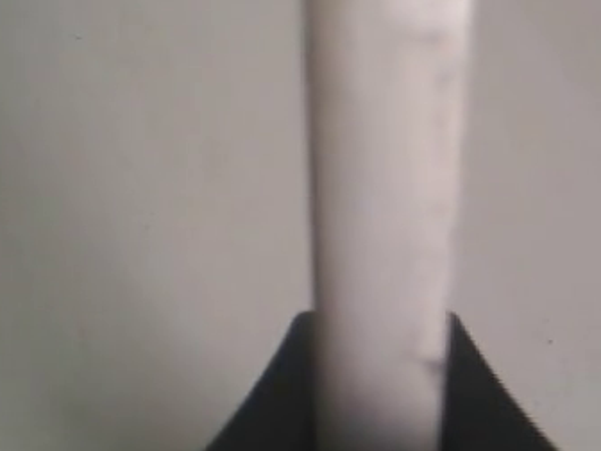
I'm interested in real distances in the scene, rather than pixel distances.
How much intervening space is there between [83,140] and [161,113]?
0.086 ft

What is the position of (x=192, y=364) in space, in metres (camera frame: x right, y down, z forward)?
(-0.028, 0.036, 0.239)

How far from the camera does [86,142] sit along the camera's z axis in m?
0.264

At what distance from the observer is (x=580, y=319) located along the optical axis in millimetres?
290

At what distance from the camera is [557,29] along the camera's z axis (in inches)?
14.51

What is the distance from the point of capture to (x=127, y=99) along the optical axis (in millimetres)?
276

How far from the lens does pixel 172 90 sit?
0.284m

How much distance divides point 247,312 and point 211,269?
1.6 centimetres

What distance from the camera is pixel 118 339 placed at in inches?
9.29

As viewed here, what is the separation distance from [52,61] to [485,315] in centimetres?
15.6

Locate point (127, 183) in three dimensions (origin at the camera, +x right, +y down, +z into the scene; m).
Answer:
(-0.050, -0.012, 0.261)

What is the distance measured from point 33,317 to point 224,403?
0.053 metres

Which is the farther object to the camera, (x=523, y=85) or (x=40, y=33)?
(x=523, y=85)

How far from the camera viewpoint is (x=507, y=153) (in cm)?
31.9

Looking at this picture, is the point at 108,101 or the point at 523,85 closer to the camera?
the point at 108,101

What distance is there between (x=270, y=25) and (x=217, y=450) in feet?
0.802

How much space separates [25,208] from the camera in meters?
0.247

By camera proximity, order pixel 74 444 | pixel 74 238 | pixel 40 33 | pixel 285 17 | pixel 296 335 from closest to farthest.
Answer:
pixel 296 335 < pixel 74 444 < pixel 74 238 < pixel 40 33 < pixel 285 17

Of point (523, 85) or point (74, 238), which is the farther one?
point (523, 85)

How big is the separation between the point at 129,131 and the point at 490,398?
19.6 cm

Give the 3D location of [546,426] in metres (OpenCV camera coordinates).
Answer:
(0.073, 0.059, 0.265)

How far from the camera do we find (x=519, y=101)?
336mm

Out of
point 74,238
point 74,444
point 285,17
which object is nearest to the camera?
point 74,444
